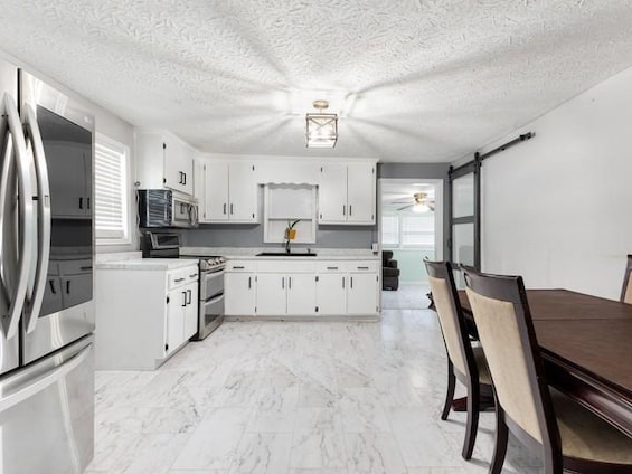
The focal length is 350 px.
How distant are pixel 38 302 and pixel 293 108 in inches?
99.6

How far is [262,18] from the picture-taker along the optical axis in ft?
6.04

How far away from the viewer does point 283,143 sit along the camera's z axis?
4285 millimetres

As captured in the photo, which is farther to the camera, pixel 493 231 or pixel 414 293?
pixel 414 293

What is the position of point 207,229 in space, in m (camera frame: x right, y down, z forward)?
(-1.61, -0.11, 5.17)

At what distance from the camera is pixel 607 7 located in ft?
5.74

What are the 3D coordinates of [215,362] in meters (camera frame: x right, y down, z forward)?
(-0.91, 1.13, 3.14)

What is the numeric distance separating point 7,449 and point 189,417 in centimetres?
124

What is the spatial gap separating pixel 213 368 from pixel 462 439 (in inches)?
78.7

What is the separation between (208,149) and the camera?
183 inches

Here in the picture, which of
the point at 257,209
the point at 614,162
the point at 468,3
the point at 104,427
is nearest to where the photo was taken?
the point at 468,3

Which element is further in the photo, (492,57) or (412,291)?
(412,291)

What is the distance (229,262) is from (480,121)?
334cm

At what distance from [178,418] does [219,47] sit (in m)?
2.31

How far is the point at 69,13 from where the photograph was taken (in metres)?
1.81

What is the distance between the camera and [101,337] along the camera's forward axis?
2996mm

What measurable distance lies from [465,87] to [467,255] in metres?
2.80

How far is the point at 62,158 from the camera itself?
1.29 metres

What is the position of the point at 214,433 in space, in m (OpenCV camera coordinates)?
(-0.59, 1.14, 2.02)

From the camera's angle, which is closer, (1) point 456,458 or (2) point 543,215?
(1) point 456,458

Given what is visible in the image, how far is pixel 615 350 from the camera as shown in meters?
1.18

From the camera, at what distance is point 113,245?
11.1 ft

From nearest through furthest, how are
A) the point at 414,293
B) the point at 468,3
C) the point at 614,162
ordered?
the point at 468,3 < the point at 614,162 < the point at 414,293
